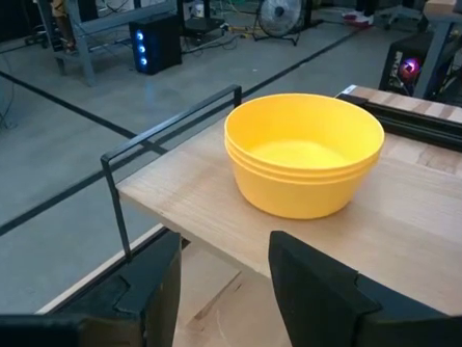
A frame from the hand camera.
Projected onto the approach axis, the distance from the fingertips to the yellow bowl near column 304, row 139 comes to 21.3 cm.
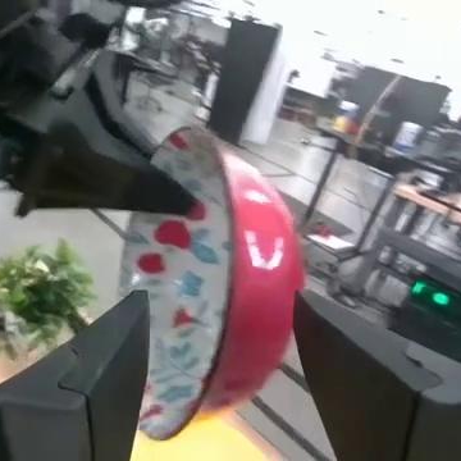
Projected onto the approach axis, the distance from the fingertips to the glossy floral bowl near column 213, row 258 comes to 10.1 cm.
